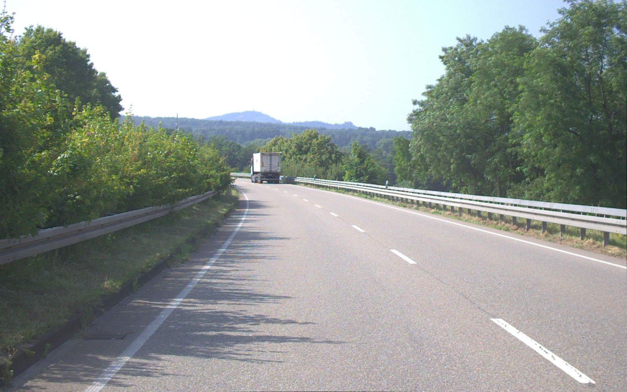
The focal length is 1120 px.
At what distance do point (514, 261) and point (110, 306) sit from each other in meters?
11.1

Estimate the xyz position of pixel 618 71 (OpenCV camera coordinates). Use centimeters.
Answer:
(1941, -760, 7083)

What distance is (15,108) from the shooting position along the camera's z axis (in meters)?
11.5

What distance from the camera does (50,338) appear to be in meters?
9.67

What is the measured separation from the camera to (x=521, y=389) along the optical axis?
8.31 metres

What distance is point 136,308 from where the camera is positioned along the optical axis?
43.8 feet

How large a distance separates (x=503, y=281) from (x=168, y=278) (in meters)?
5.14

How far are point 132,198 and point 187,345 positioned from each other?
28.1ft

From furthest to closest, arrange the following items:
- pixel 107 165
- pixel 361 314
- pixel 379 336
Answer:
pixel 107 165 → pixel 361 314 → pixel 379 336

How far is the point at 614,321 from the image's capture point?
12479 millimetres

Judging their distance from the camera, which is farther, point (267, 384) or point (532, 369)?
point (532, 369)

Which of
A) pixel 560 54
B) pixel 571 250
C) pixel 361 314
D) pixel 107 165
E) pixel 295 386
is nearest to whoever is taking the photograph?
pixel 295 386

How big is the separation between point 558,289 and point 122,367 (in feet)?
27.7

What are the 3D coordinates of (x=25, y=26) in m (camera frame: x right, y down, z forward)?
(-2.95, -1.69, 11.55)

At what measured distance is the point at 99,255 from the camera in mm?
17191

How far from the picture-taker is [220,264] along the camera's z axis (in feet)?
64.9

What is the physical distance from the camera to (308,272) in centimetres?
1843

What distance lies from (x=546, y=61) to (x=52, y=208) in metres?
61.2

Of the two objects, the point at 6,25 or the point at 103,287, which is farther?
the point at 103,287

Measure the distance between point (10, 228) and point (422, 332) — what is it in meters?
4.25

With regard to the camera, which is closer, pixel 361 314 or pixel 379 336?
pixel 379 336

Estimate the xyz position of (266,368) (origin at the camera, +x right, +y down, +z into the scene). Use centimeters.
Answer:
(-36, 144, 917)

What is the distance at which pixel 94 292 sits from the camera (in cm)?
1275
